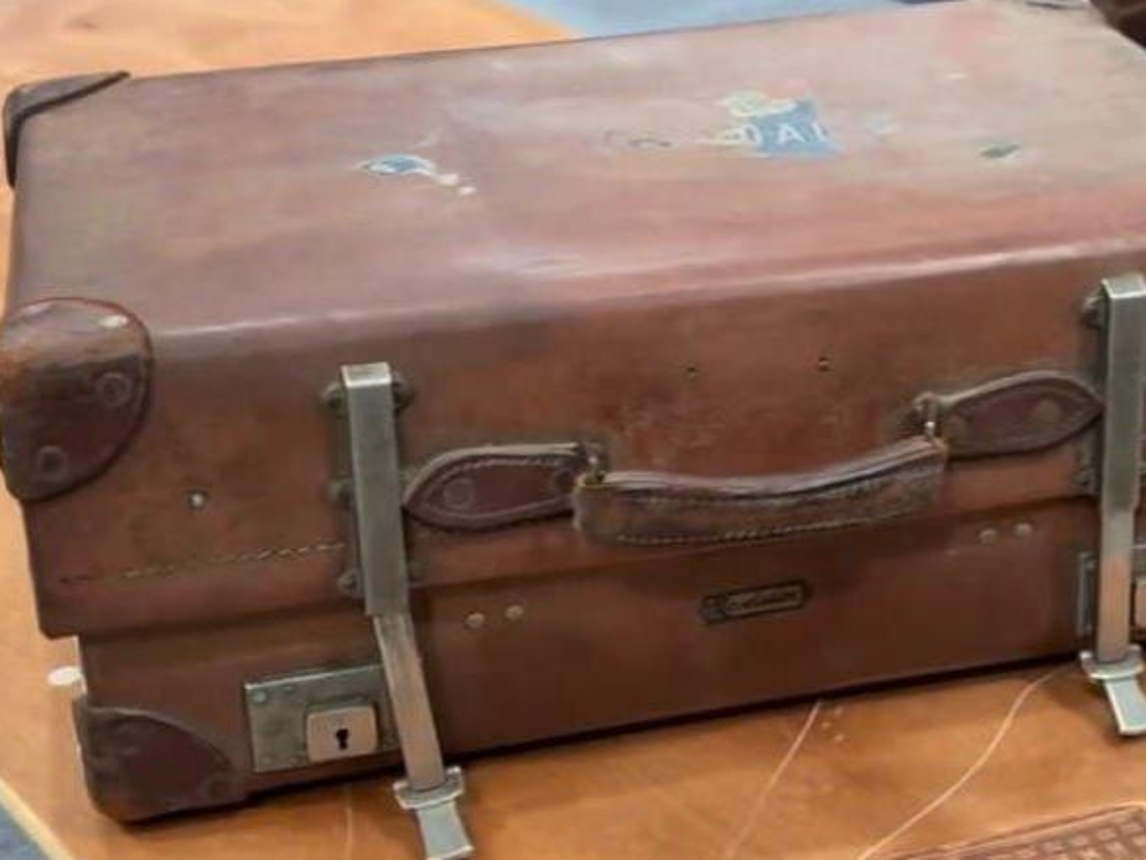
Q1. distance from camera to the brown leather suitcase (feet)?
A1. 4.6

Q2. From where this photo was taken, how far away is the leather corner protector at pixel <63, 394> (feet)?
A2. 4.4

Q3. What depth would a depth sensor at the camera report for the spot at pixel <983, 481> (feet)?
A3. 4.7

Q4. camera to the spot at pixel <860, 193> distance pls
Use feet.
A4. 4.8

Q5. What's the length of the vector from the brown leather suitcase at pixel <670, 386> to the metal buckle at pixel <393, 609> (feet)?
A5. 0.5

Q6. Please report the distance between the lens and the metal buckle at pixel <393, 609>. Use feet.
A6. 4.6

